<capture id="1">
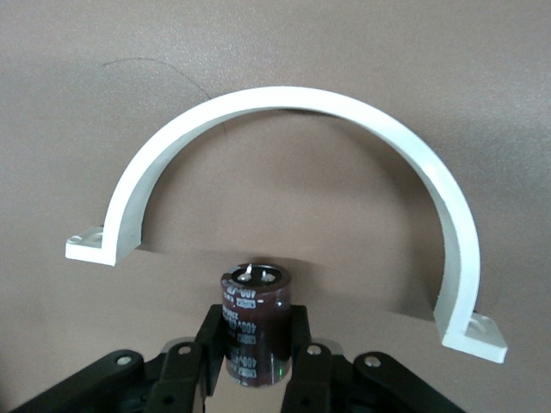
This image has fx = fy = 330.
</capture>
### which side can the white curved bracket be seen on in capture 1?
Right

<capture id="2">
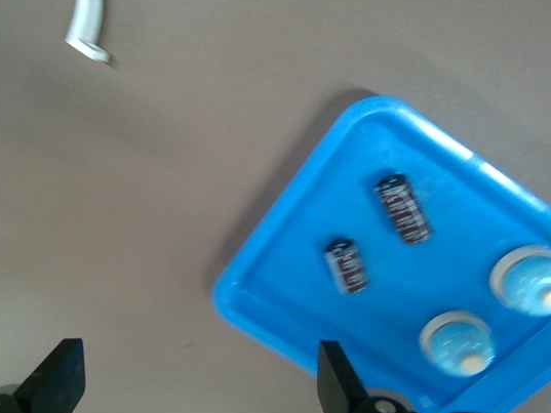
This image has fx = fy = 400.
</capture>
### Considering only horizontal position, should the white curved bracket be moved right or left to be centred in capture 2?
Right

